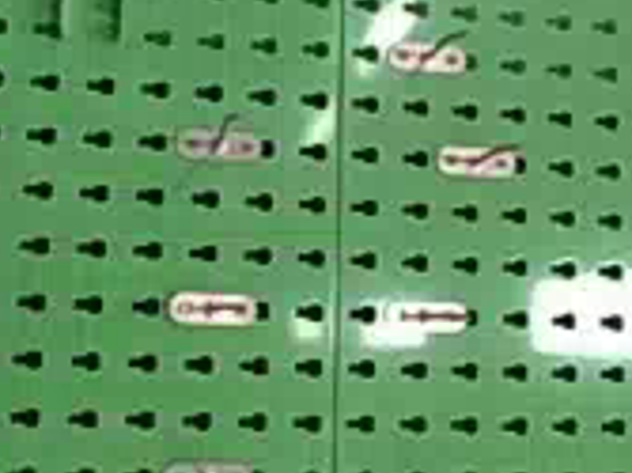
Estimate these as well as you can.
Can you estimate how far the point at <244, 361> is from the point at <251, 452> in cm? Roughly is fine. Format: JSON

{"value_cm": 9}

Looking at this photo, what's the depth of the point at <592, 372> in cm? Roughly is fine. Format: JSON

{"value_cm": 90}

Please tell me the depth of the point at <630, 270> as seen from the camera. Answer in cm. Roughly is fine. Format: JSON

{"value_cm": 92}

